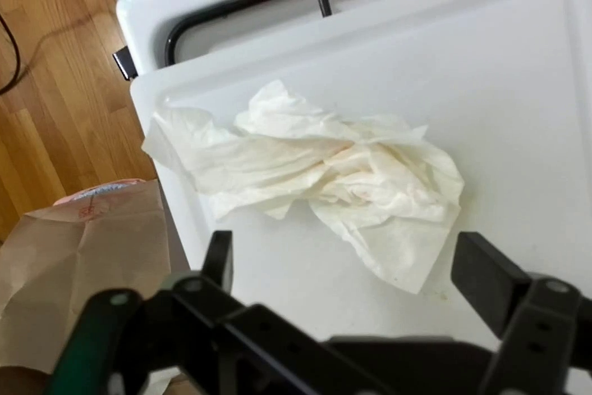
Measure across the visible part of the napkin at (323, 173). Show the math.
Real size ≈ 18.8 cm
Edge pixels: (155, 110), (453, 223)
Apparent size = √((453 - 155)² + (223 - 110)²) = 319 px
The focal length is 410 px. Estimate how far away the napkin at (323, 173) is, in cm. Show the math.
Depth = focal length · real size / apparent size = 410 · 18.8 / 319 = 24.2 cm
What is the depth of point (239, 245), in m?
0.276
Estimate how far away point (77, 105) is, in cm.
126.0
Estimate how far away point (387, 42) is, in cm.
25.1
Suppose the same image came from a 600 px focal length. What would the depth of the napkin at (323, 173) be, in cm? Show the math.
Depth = focal length · real size / apparent size = 600 · 18.8 / 319 = 35.4 cm
